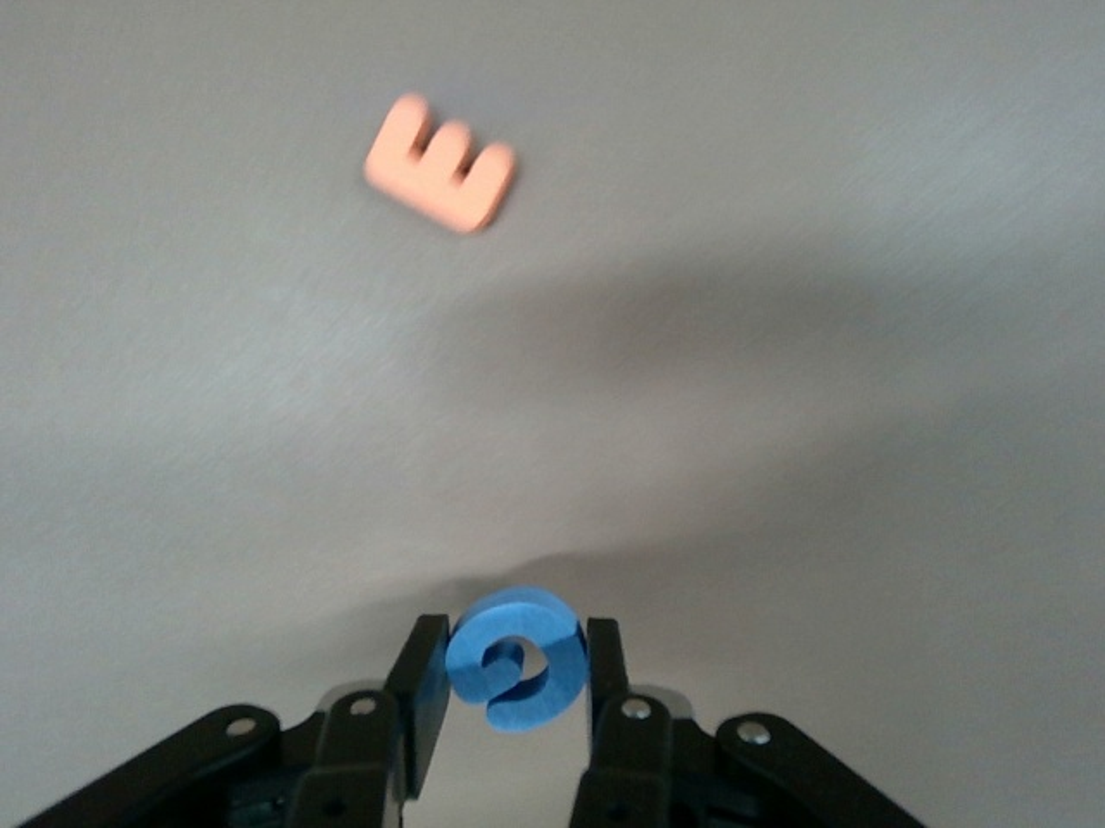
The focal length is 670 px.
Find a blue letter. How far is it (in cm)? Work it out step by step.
Location: (513, 659)
Opposite edges: (467, 611), (572, 703)
Apparent size = √((572 − 467)² + (703 − 611)²) = 140 px
Actual size ≈ 3.3 cm
Depth = focal length × actual size / apparent size = 670 × 3.3 / 140 = 15.8 cm
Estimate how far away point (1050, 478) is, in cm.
16.9
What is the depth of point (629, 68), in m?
0.156
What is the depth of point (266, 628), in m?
0.178
